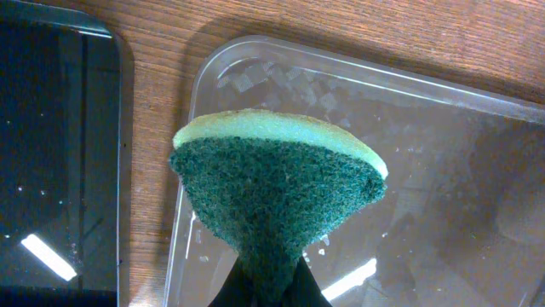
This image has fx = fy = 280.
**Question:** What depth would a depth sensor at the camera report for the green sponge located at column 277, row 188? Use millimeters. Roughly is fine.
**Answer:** 70 millimetres

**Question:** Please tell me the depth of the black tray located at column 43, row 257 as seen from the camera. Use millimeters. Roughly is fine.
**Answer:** 242 millimetres

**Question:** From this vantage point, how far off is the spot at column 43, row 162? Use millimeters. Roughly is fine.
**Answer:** 220 millimetres

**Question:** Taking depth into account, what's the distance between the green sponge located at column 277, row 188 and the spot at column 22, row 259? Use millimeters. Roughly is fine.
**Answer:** 292 millimetres

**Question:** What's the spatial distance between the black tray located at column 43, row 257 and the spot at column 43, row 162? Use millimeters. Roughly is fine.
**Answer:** 89 millimetres

